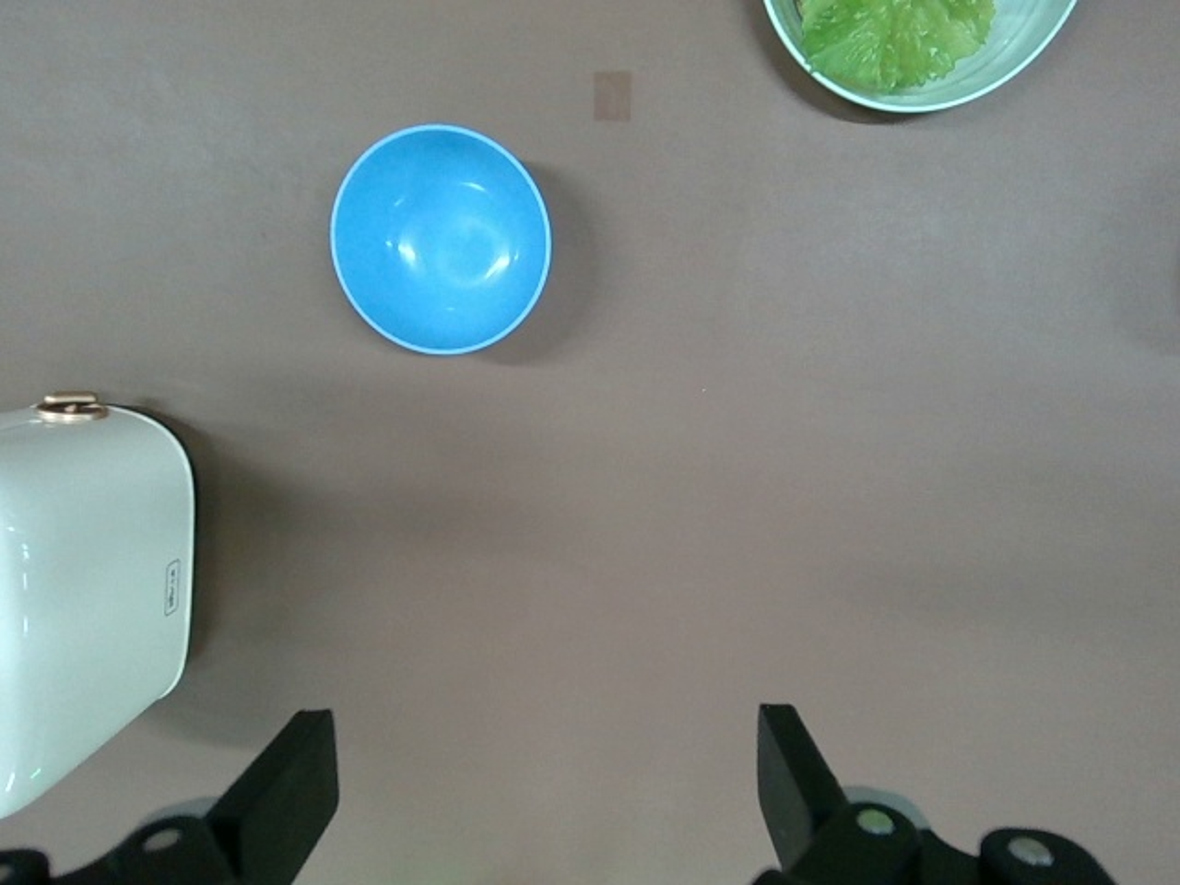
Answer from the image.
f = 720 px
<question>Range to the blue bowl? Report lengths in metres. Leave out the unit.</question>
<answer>0.472</answer>
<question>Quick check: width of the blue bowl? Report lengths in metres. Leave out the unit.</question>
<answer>0.134</answer>
